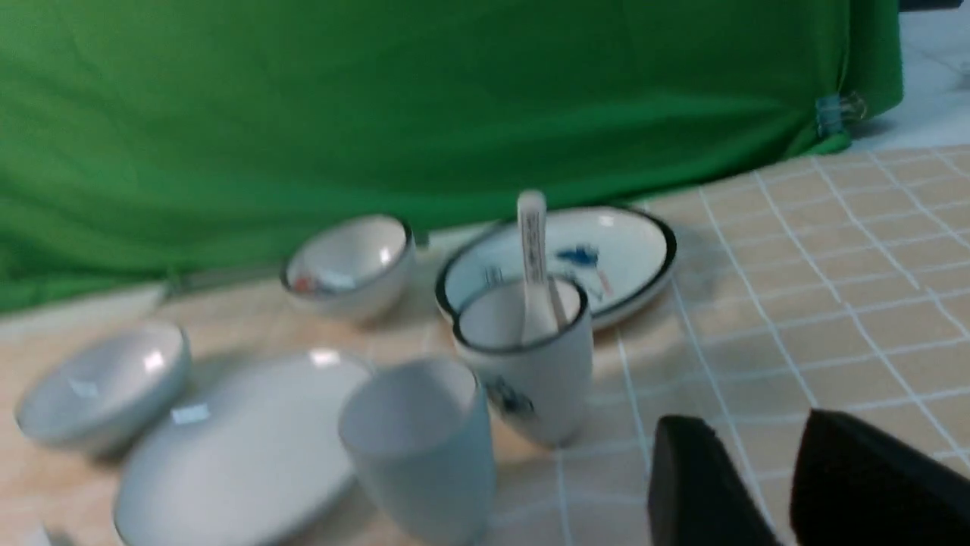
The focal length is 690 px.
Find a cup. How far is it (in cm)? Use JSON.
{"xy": [415, 431], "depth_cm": 37.2}
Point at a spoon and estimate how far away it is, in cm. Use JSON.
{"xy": [543, 321], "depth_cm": 40.7}
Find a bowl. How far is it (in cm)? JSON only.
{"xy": [112, 387], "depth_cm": 56.1}
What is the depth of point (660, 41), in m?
0.605
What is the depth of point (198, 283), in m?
0.743
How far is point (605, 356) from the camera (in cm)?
45.9
